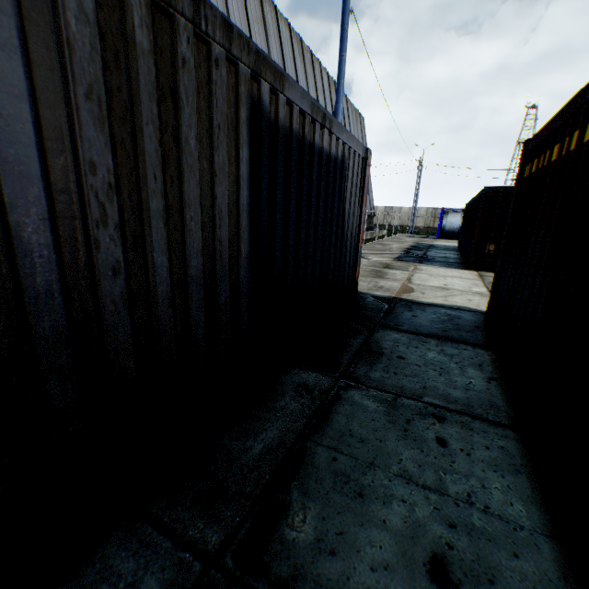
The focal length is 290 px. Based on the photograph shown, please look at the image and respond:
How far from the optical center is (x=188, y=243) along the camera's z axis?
2.00m

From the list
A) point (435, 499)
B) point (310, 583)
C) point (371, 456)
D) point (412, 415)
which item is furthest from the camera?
point (412, 415)

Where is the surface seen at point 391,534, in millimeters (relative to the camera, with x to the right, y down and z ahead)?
(560, 1382, 1697)

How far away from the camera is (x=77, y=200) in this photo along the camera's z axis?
1.39 metres

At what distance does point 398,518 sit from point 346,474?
0.40m

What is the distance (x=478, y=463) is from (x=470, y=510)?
1.53ft

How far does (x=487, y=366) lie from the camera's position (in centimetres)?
373

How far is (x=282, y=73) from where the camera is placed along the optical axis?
2678mm

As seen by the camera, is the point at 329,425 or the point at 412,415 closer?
the point at 329,425

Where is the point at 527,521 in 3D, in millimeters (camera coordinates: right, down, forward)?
(1430, 1391, 1806)

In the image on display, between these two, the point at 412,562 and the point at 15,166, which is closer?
the point at 15,166

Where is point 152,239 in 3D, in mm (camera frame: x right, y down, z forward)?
(-846, -326, 1753)

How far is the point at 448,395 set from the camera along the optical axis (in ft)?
10.1

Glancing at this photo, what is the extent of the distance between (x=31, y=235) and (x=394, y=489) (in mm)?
2477

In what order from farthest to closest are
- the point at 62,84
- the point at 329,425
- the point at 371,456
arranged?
the point at 329,425
the point at 371,456
the point at 62,84

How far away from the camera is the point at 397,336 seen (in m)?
4.56

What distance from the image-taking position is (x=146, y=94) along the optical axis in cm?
159

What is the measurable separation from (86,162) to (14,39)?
17.4 inches

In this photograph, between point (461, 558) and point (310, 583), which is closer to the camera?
point (310, 583)

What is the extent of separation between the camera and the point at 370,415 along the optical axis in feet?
8.89

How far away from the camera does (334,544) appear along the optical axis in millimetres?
1632

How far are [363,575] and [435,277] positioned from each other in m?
9.20

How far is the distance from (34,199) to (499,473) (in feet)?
10.5
